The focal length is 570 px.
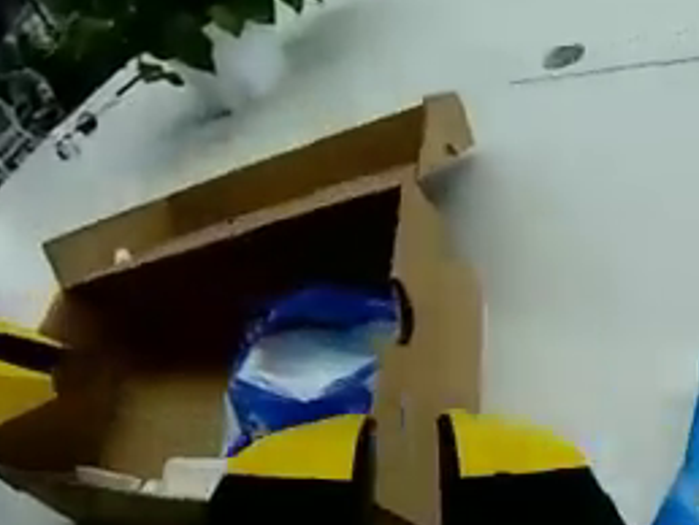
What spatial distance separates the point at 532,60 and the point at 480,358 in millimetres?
295

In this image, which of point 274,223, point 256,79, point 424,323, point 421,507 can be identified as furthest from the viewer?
point 256,79

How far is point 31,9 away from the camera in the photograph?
4.907m

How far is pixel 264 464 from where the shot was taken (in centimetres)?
8.9

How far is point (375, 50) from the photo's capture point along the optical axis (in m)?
0.648

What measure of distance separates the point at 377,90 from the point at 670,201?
35.4 centimetres

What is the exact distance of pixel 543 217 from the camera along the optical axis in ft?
1.068

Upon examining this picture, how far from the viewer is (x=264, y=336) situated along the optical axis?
0.293 metres

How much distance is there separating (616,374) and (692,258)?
0.073 meters

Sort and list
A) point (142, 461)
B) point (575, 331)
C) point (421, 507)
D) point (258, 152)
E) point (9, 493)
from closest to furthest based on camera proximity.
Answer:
1. point (421, 507)
2. point (575, 331)
3. point (142, 461)
4. point (9, 493)
5. point (258, 152)

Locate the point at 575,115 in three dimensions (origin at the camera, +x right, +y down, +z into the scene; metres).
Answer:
(0.160, -0.102, 0.372)

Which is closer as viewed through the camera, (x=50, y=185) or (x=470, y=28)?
(x=470, y=28)

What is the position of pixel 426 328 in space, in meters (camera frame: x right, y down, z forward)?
(0.031, 0.027, 0.229)

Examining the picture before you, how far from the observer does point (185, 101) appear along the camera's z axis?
941 mm

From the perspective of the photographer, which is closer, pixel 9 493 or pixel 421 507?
pixel 421 507

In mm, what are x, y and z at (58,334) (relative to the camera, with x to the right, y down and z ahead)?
(-211, 59, 377)

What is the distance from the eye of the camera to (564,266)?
29.3 centimetres

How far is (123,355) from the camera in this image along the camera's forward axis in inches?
16.63

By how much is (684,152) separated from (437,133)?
153mm

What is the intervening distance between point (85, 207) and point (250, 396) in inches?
26.89

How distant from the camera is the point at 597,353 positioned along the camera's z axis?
0.248 metres

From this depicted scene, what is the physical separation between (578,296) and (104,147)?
99.2cm

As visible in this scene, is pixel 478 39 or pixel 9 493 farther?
pixel 478 39
